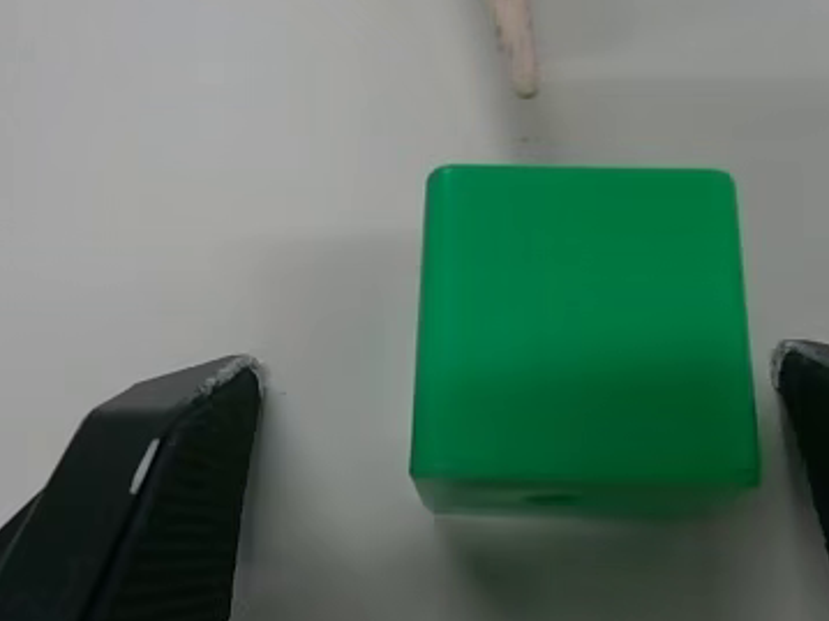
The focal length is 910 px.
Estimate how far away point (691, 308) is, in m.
0.08
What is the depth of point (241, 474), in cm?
9.7
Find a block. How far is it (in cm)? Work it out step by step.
Pixel: (585, 356)
Opposite edges: (418, 338), (749, 344)
Size in the image = sqrt((749 - 418)^2 + (344 - 338)^2) = 331 px
True size: about 2.9 cm
Depth = focal length * true size / size in the image = 910 * 2.9 / 331 = 8.0 cm
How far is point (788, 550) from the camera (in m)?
0.09
